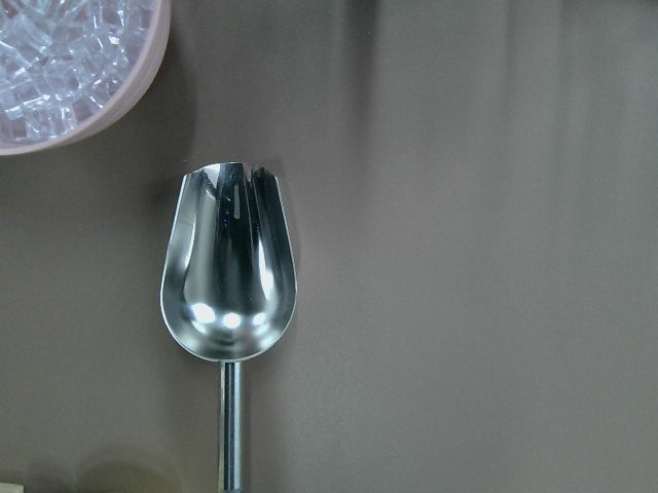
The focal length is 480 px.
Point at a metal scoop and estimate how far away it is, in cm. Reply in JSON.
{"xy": [229, 285], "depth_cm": 34.5}
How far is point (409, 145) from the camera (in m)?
0.368
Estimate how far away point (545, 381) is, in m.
0.384
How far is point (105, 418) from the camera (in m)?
0.387
